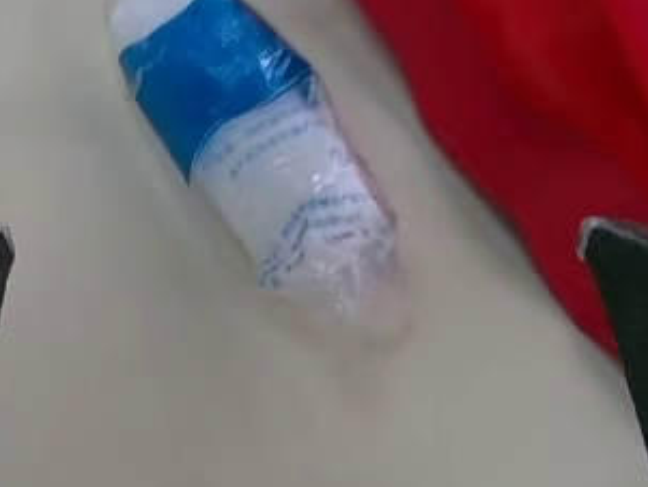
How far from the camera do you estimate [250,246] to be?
182 mm

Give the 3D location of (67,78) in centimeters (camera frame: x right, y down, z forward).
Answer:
(-6.4, -4.1, 20.3)

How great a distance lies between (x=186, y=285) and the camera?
181 mm

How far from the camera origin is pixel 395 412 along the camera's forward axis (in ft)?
0.582

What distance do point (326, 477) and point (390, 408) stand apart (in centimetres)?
2.1

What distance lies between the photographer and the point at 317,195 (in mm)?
176

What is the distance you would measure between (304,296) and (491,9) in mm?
101

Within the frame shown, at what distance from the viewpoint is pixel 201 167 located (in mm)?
182

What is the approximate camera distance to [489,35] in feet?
0.755

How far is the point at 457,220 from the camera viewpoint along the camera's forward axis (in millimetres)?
212

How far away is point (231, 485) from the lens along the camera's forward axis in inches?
6.24

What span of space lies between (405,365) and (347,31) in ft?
0.341

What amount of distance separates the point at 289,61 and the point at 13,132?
0.067 m

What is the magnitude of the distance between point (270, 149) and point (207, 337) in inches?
1.62

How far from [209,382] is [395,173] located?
0.077 metres

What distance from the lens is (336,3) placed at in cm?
24.6

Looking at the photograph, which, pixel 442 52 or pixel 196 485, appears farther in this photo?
pixel 442 52

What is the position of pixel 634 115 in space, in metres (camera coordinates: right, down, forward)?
(0.076, -0.032, 0.218)

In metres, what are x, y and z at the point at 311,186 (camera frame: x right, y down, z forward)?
(-0.003, -0.012, 0.176)
